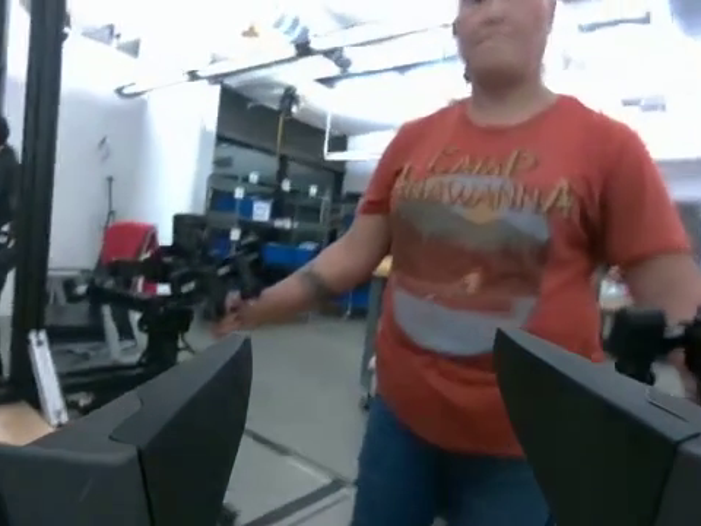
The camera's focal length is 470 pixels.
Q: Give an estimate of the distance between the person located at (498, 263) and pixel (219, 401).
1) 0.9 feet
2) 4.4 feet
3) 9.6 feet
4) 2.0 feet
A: 4
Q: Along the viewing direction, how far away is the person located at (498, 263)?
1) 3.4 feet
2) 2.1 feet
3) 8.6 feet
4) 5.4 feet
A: 2
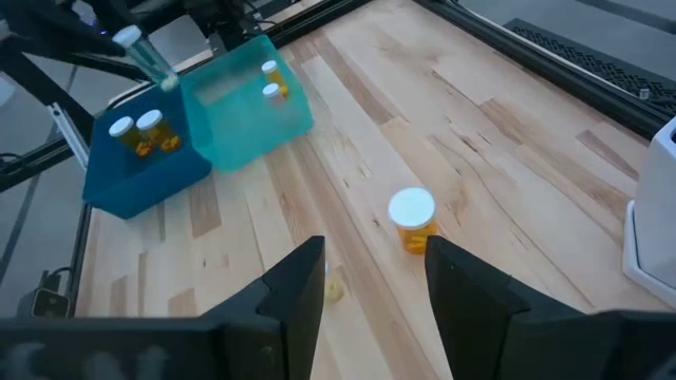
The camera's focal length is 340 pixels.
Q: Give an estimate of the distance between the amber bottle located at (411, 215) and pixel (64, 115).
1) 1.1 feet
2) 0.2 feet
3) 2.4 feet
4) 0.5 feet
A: 3
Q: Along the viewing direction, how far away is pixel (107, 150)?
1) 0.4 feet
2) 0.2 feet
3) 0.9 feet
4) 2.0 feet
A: 4
